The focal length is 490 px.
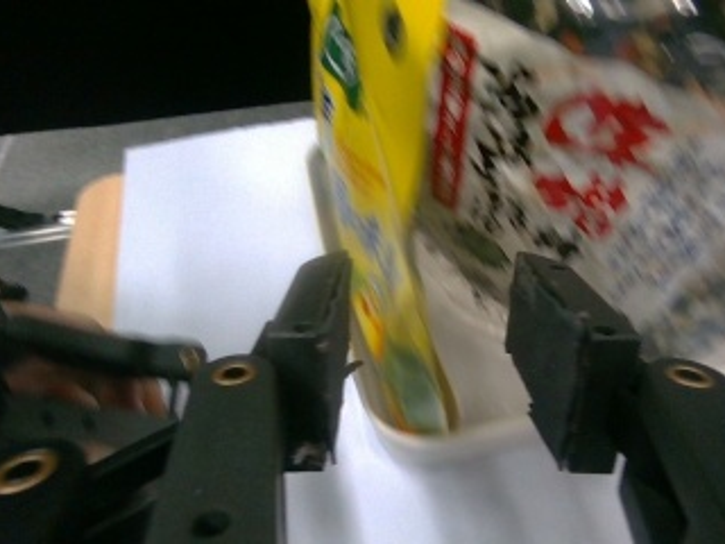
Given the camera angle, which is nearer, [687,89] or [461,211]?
[687,89]

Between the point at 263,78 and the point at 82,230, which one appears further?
the point at 263,78

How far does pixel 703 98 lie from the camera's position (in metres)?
0.12

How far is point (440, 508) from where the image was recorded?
215 millimetres

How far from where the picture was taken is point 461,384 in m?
0.25

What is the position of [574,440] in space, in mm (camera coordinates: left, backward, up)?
(-34, -78, -27)

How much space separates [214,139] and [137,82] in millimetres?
1037

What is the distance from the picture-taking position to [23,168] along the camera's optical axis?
1.41m

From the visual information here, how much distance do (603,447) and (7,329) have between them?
0.15m

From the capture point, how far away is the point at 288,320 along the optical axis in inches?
3.01

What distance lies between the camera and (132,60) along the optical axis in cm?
119.9

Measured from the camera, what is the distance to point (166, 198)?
0.35 meters

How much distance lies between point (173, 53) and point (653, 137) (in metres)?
1.30

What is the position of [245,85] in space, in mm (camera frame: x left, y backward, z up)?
(307, -1312, 495)

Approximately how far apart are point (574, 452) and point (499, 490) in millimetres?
157

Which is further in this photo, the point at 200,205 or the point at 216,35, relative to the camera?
the point at 216,35

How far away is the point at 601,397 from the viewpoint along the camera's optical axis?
0.243 ft

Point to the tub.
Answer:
(451,440)
